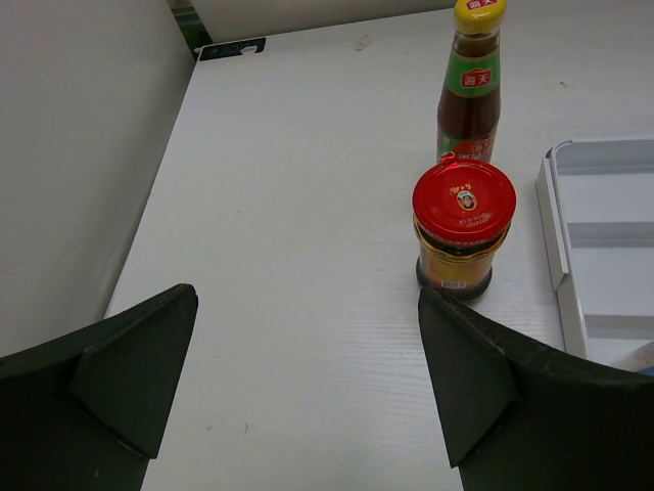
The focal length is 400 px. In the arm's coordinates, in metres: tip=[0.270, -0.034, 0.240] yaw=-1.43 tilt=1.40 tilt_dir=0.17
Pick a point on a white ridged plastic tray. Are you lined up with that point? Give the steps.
White ridged plastic tray: pixel (594, 184)
Spot straight below the gripper: (365, 398)
Error right in the picture: about 0.232 m
Error up in the picture: about 0.184 m
Picture right, in the arm's axes = (cos(yaw), sin(yaw)) = (cos(-1.43), sin(-1.43)) = (0.140, -0.990)
Picture up, in the arm's axes = (-sin(yaw), cos(yaw)) = (0.990, 0.140)
Move = error right * picture right + error up * picture up = 0.232 * (0.140, -0.990) + 0.184 * (0.990, 0.140) = (0.215, -0.204) m
Goal = tip + move = (0.270, -0.034) + (0.215, -0.204) = (0.485, -0.238) m
Distance to move = sqrt(0.215^2 + (-0.204)^2) = 0.296 m
Lined up (within 0.02 m)? 0.296 >= 0.02, so no
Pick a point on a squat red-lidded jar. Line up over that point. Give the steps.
Squat red-lidded jar: pixel (464, 198)
Spot straight below the gripper: (365, 398)
Error right in the picture: about 0.085 m
Error up in the picture: about 0.101 m
Picture right, in the arm's axes = (cos(yaw), sin(yaw)) = (cos(-1.43), sin(-1.43)) = (0.140, -0.990)
Picture up, in the arm's axes = (-sin(yaw), cos(yaw)) = (0.990, 0.140)
Move = error right * picture right + error up * picture up = 0.085 * (0.140, -0.990) + 0.101 * (0.990, 0.140) = (0.112, -0.070) m
Goal = tip + move = (0.270, -0.034) + (0.112, -0.070) = (0.382, -0.104) m
Distance to move = sqrt(0.112^2 + (-0.070)^2) = 0.132 m
Already lined up (within 0.02 m)? 0.132 >= 0.02, so no
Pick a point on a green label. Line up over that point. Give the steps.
Green label: pixel (473, 77)
Spot straight below the gripper: (365, 398)
Error right in the picture: about 0.109 m
Error up in the picture: about 0.204 m
Picture right, in the arm's axes = (cos(yaw), sin(yaw)) = (cos(-1.43), sin(-1.43)) = (0.140, -0.990)
Picture up, in the arm's axes = (-sin(yaw), cos(yaw)) = (0.990, 0.140)
Move = error right * picture right + error up * picture up = 0.109 * (0.140, -0.990) + 0.204 * (0.990, 0.140) = (0.217, -0.079) m
Goal = tip + move = (0.270, -0.034) + (0.217, -0.079) = (0.487, -0.113) m
Distance to move = sqrt(0.217^2 + (-0.079)^2) = 0.231 m
Already lined up (within 0.02 m)? 0.231 >= 0.02, so no
